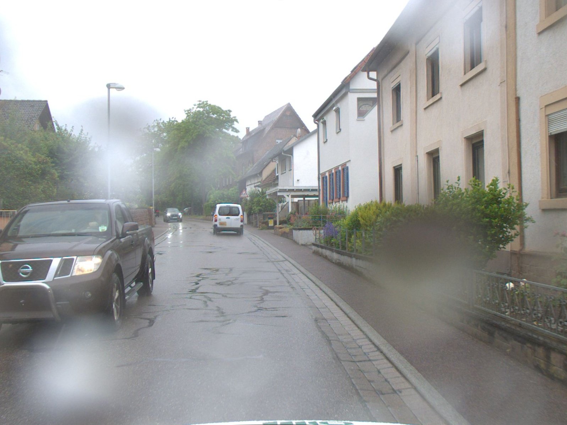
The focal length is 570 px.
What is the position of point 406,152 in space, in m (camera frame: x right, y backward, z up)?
(3.73, -17.40, 1.74)

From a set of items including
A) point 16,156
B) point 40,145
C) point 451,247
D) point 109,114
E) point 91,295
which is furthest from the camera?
point 109,114

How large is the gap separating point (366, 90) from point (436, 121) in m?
12.9

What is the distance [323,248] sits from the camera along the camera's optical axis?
17877mm

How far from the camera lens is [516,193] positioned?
9.97 meters

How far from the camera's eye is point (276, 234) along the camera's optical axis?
33.7m

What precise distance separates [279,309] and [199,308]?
1.27 meters

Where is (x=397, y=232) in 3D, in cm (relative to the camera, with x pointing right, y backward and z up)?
(232, -1175, -38)

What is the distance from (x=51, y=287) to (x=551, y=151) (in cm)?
741

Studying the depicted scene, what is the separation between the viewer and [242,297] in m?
10.3

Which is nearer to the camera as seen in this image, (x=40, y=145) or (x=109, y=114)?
(x=40, y=145)

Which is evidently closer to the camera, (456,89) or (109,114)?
(456,89)

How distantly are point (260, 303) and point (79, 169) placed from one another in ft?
60.4

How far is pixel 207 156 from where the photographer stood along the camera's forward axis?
255 feet

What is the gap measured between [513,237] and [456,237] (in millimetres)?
872

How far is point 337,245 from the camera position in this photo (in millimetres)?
16354

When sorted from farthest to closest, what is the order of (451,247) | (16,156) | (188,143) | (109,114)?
(188,143)
(109,114)
(16,156)
(451,247)

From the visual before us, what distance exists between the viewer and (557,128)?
8.71 m

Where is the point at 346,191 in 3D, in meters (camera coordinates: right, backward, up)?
(3.04, -27.53, 0.96)

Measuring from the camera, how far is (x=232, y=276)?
13.5 m

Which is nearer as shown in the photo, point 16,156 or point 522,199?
point 522,199

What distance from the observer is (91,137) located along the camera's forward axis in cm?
2867

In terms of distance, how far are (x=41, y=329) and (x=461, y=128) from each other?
958 cm
